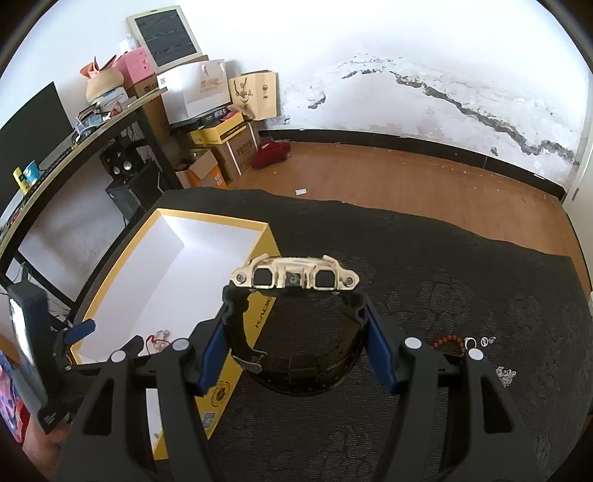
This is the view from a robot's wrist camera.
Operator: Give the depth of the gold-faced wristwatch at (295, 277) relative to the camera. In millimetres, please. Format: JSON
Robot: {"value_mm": 92}
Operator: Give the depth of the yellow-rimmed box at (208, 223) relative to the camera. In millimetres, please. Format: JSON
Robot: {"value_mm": 320}
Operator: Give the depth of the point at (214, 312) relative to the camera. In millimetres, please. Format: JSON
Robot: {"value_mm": 322}
